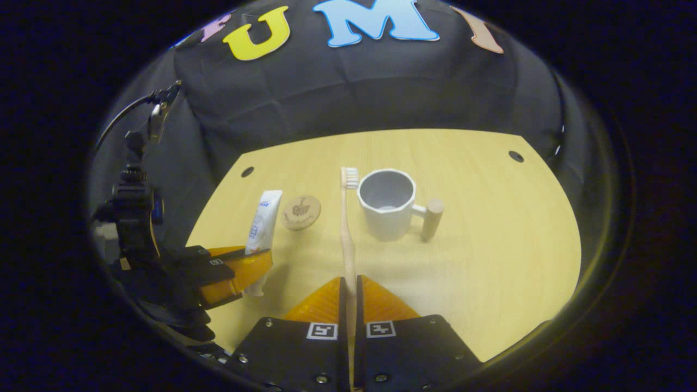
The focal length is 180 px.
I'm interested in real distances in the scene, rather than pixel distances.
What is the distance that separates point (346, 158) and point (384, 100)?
11.50 inches

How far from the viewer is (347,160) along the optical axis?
0.453m

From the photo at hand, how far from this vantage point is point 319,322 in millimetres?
74

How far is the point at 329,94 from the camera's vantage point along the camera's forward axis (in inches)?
20.34

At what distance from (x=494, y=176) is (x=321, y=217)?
42.1cm

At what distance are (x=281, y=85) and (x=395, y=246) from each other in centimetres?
72.0

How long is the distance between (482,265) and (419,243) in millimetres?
126

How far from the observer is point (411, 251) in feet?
0.859

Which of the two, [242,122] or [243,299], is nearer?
[243,299]

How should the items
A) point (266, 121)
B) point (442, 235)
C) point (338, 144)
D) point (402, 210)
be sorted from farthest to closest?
point (266, 121) > point (338, 144) > point (442, 235) > point (402, 210)

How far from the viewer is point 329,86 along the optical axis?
488mm

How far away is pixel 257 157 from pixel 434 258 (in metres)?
0.675

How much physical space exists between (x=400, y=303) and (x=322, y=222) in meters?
0.263

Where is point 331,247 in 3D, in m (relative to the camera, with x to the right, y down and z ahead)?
(-0.032, 0.095, 0.300)

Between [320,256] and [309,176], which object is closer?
[320,256]

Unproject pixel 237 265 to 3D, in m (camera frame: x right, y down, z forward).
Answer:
(-0.121, 0.079, 0.148)

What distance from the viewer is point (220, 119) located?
62.0 cm

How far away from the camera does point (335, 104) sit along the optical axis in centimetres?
54.9

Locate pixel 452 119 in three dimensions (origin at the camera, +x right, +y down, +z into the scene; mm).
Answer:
(368, -330, 483)

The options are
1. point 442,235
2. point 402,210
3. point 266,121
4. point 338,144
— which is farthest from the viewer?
point 266,121

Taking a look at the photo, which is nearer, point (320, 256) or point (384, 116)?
point (320, 256)

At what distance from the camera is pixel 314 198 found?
0.386 meters

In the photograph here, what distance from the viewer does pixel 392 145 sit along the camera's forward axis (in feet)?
1.506
